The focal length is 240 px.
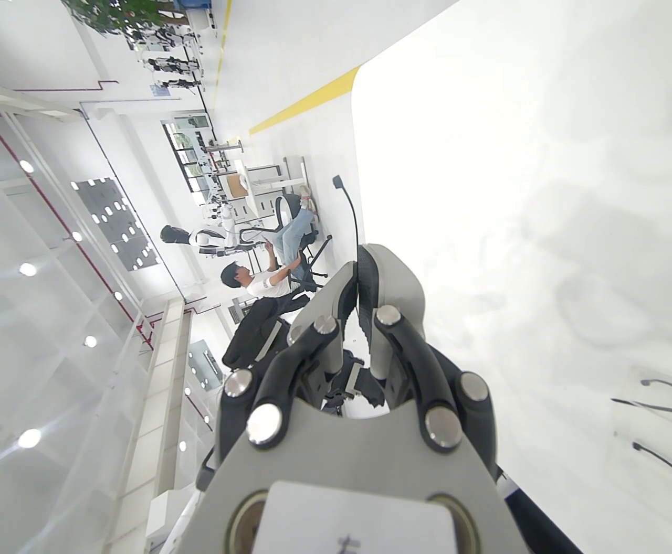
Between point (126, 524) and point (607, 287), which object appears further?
point (126, 524)

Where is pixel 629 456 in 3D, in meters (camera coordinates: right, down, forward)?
(0.246, 0.178, 0.207)

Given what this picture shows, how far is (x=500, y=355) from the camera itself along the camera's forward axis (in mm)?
297

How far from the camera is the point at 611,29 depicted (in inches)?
5.71

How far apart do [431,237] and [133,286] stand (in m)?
7.17

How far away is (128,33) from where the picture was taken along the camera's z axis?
11.841ft

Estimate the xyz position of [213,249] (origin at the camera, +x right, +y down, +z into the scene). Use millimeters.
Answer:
(-1542, -103, 2527)

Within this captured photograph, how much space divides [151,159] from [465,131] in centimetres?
677.0

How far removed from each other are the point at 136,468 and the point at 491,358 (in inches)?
223.41

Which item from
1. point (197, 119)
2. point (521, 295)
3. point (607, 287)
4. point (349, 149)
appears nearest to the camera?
point (607, 287)

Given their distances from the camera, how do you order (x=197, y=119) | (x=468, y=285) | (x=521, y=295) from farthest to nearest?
(x=197, y=119) > (x=468, y=285) > (x=521, y=295)

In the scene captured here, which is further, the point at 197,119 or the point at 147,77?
the point at 197,119

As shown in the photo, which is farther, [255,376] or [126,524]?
[126,524]

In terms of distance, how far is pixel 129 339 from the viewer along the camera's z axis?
4.79 metres

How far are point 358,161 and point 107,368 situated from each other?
6025 millimetres

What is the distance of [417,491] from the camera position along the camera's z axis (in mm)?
49

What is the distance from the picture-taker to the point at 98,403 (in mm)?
3662

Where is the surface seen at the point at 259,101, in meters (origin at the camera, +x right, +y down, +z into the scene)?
(-1.289, -2.104, 3.119)

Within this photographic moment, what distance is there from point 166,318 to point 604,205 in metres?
7.22

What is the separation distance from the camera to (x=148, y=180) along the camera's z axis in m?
5.00

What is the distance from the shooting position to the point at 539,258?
0.734 feet

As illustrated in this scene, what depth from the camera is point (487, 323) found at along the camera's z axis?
0.979 ft

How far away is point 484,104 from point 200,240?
110.26 inches
